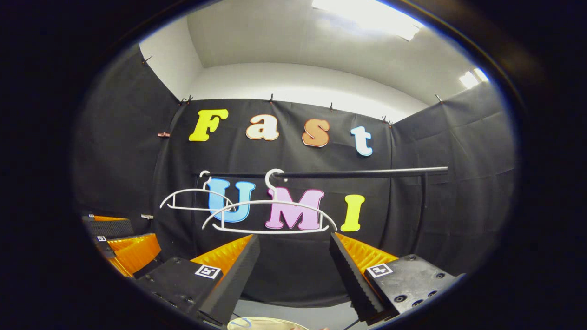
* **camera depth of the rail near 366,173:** 10.9 in.
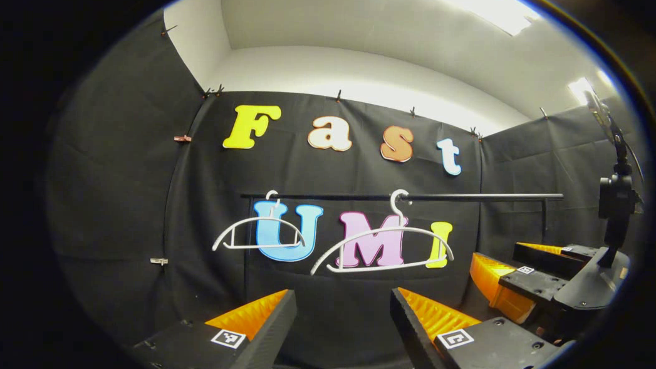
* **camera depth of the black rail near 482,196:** 13.6 in.
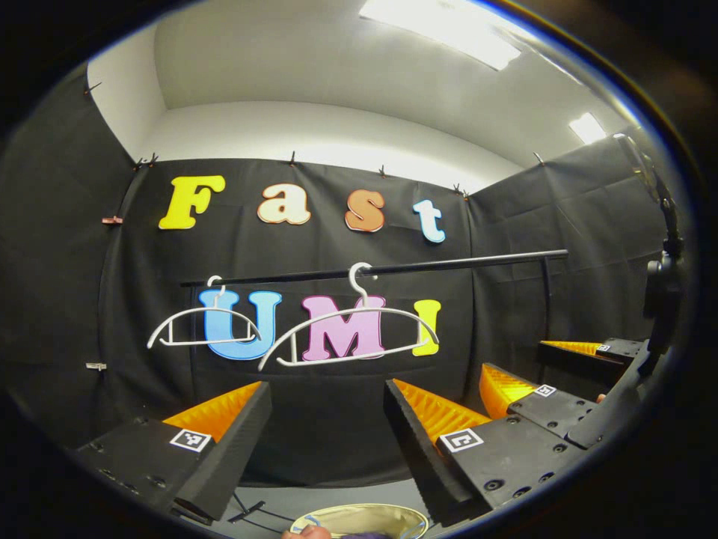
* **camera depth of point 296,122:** 68.5 in.
